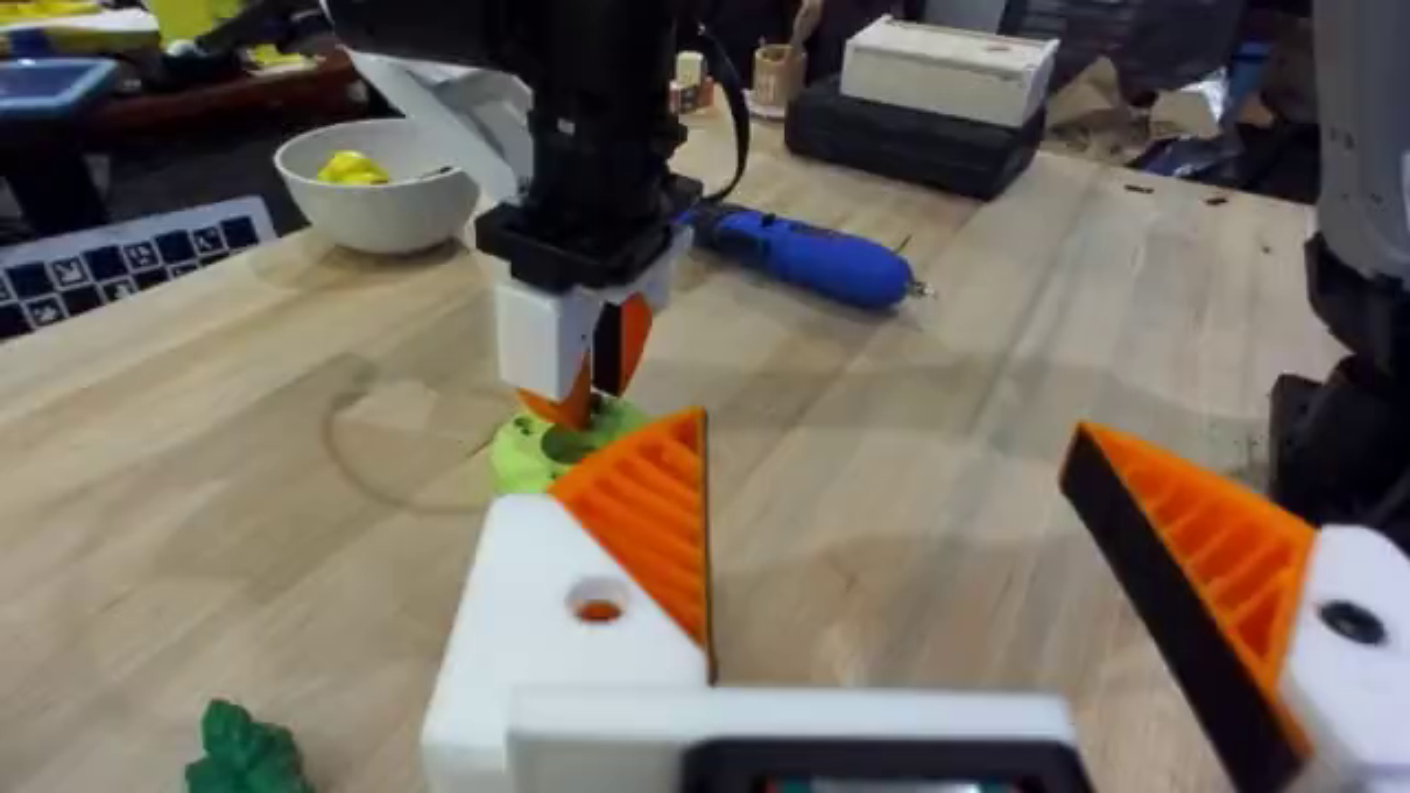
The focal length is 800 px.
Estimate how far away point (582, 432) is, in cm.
43.0
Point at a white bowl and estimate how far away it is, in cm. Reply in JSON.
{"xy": [377, 188], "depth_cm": 55.0}
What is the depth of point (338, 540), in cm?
38.5
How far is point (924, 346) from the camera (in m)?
0.548
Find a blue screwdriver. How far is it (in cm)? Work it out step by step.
Pixel: (805, 252)
Edge pixels: (792, 285), (811, 226)
Size in pixels = √((811 - 792)² + (285 - 226)²) = 62 px
Physical size ≈ 4.5 cm
Distance from the camera = focal length · physical size / size in pixels = 800 · 4.5 / 62 = 58.1 cm
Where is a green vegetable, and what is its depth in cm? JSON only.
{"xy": [239, 756], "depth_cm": 26.8}
